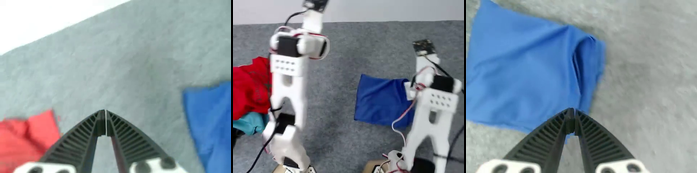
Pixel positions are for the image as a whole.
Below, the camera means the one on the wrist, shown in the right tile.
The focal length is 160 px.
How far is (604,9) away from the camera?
246 mm

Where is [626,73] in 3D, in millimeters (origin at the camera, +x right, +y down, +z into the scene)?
(74, -19, 258)

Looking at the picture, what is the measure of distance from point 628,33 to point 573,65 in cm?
10.0

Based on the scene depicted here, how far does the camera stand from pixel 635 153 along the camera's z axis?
0.888 ft

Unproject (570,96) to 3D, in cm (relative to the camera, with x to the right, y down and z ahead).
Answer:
(-1.3, 1.6, 24.2)

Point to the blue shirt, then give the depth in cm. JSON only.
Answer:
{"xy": [527, 72], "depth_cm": 23.3}

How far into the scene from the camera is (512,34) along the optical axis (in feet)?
0.731

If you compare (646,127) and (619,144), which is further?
(646,127)

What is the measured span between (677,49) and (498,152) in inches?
12.68

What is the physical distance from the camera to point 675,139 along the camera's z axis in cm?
27.7

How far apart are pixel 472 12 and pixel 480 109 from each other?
0.440 feet

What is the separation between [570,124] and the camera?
0.122 meters

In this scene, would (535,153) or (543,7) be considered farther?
(543,7)

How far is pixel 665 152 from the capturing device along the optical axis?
0.910 feet

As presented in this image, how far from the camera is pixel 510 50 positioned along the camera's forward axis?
0.224 meters

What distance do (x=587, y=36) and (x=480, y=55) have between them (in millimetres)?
146

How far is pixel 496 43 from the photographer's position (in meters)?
0.221

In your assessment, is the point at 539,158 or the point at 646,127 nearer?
the point at 539,158
